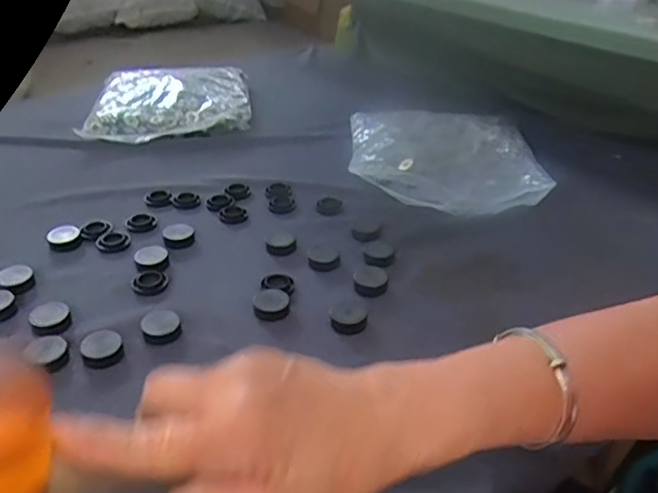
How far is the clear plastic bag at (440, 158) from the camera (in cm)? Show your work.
Edges: (348, 167), (556, 182)
True size ≈ 28.4 cm
Apparent size = √((556 − 348)² + (182 − 167)²) = 209 px
Focal length ≈ 590 px
Distance from the camera = focal length × true size / apparent size = 590 × 28.4 / 209 = 80.2 cm
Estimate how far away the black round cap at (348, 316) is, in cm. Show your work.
Edges: (329, 318), (367, 318)
True size ≈ 3.5 cm
Apparent size = 367 − 329 = 38 px
Distance from the camera = focal length × true size / apparent size = 590 × 3.5 / 38 = 54.3 cm
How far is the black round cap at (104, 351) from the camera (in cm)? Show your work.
Edges: (79, 348), (123, 348)
True size ≈ 3.7 cm
Apparent size = 123 − 79 = 44 px
Distance from the camera = focal length × true size / apparent size = 590 × 3.7 / 44 = 49.6 cm
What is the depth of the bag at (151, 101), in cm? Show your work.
Edges: (73, 129), (251, 118)
True size ≈ 28.6 cm
Apparent size = √((251 − 73)² + (129 − 118)²) = 178 px
Distance from the camera = focal length × true size / apparent size = 590 × 28.6 / 178 = 94.8 cm
